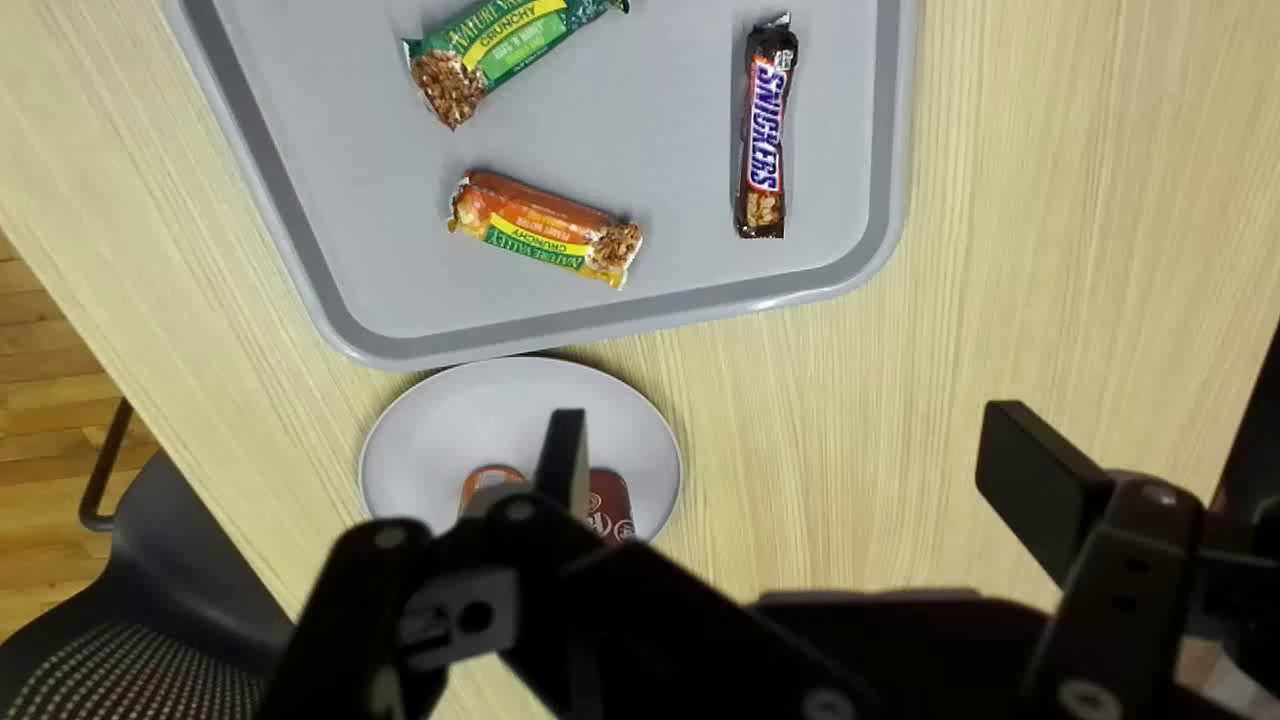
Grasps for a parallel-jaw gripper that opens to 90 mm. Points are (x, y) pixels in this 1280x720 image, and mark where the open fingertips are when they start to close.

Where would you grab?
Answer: [[533, 274], [560, 163]]

